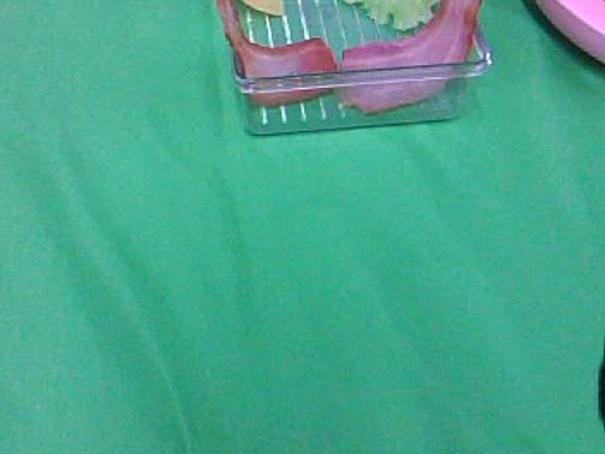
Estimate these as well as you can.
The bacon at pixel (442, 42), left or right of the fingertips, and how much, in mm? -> Right by 106 mm.
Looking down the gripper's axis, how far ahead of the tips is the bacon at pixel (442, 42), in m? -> ~0.364 m.
